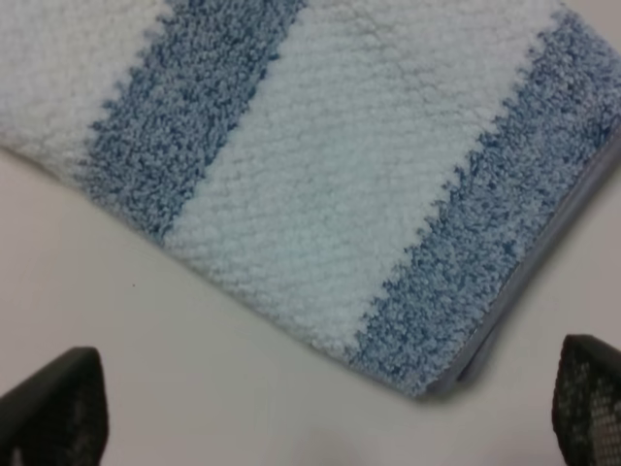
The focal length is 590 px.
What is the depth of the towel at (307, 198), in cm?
25.2
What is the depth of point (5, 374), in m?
0.277
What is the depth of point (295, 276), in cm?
24.7
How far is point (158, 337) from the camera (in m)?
0.276
